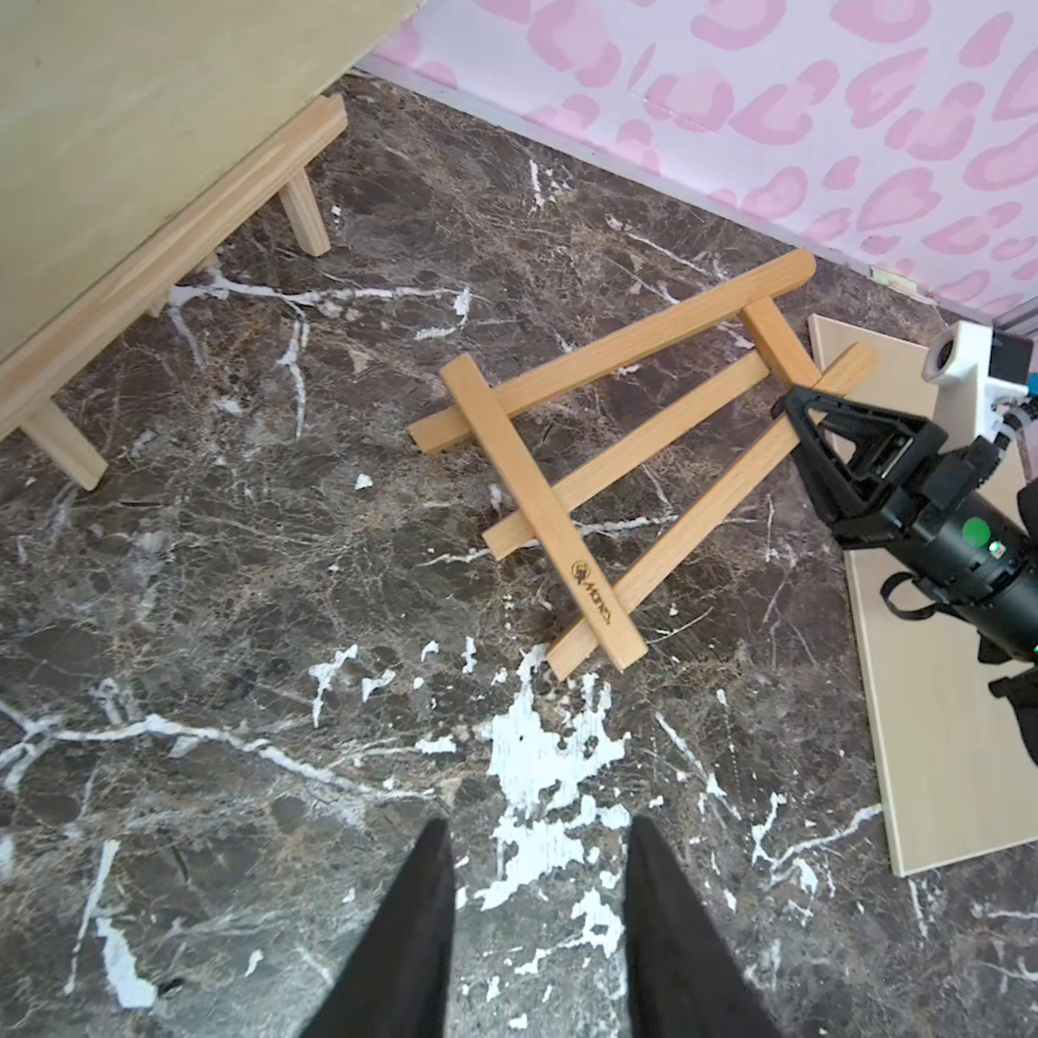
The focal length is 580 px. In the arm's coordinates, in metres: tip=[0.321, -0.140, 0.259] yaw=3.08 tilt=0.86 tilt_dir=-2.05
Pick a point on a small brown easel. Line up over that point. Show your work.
Small brown easel: at (480, 416)
Going straight down, the gripper lands at: (342, 748)
Gap right in the picture ~ 0.049 m
Gap up in the picture ~ 0.164 m
Picture right, in the arm's axes = (cos(yaw), sin(yaw)) = (cos(3.08), sin(3.08)) = (-0.998, 0.062)
Picture up, in the arm's axes = (-sin(yaw), cos(yaw)) = (-0.062, -0.998)
Move = gap right * picture right + gap up * picture up = 0.049 * (-0.998, 0.062) + 0.164 * (-0.062, -0.998) = (-0.059, -0.161) m
Target = tip + move = (0.321, -0.140) + (-0.059, -0.161) = (0.262, -0.301) m
Distance to move = sqrt((-0.059)**2 + (-0.161)**2) = 0.171 m
Already lined up (within 0.02 m)? 0.171 >= 0.02, so no
